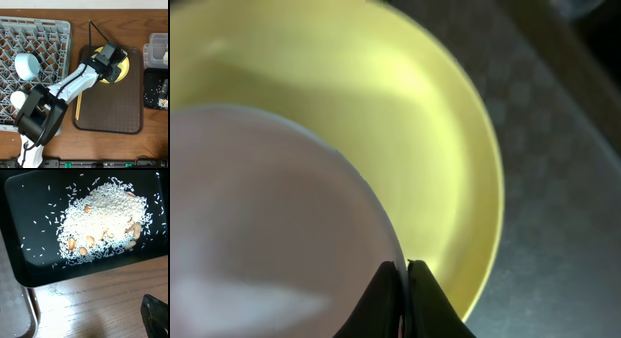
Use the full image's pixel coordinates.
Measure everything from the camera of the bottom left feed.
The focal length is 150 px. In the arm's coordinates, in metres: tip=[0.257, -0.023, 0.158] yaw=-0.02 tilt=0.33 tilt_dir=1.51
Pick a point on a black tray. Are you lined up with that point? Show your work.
Black tray: at (12, 240)
Spot straight below the gripper: (66, 264)
Error right in the image ≈ -0.086 m
Error up in the image ≈ 0.041 m
Image right, in the arm's axes = (cos(yaw), sin(yaw)) = (cos(-0.02), sin(-0.02)) = (1.000, -0.020)
Image up, in the arm's axes = (-sin(yaw), cos(yaw)) = (0.020, 1.000)
Move = error right × image right + error up × image up = -0.086 × (1.000, -0.020) + 0.041 × (0.020, 1.000) = (-0.085, 0.043) m
Goal = tip + move = (0.257, -0.023) + (-0.085, 0.043) = (0.172, 0.020) m
Length of the move = √((-0.085)² + 0.043²) = 0.095 m
Lined up (within 0.02 m)? 0.095 ≥ 0.02, so no
